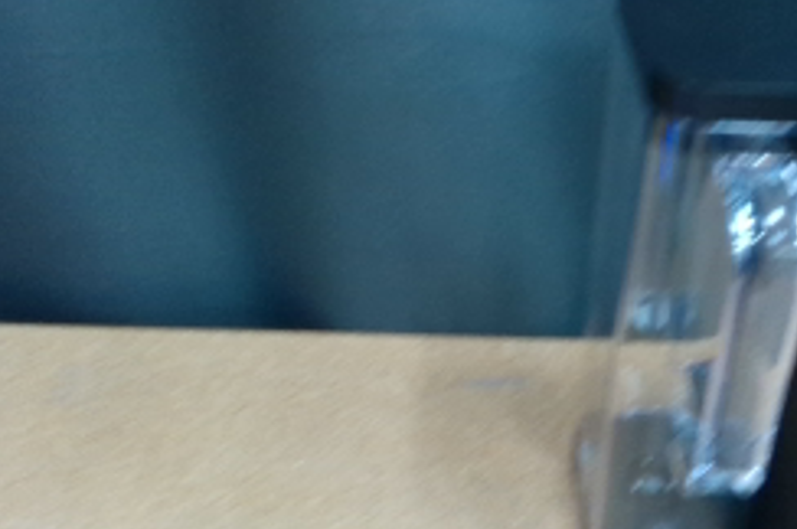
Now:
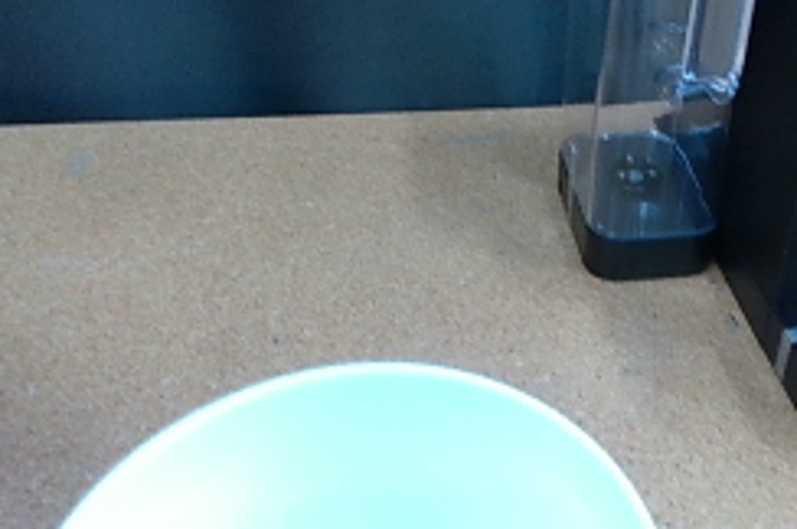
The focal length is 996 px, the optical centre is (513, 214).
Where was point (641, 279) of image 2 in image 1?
out of view
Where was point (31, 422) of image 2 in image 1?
out of view
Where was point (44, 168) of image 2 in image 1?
[32, 388]
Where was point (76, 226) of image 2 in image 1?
[50, 477]
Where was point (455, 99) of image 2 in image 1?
[475, 325]
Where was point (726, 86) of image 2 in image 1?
[749, 482]
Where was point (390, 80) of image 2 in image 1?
[407, 303]
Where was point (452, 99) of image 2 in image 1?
[472, 325]
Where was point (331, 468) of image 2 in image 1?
out of view
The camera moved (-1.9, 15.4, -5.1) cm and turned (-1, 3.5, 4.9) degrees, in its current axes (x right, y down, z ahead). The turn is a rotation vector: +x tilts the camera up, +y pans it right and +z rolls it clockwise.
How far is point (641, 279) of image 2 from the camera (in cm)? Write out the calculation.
Same point in image 1: out of view, so can't triangulate
Estimated depth ≈ 57.3 cm
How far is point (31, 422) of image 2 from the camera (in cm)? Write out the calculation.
Same point in image 1: out of view, so can't triangulate
Estimated depth ≈ 47.3 cm
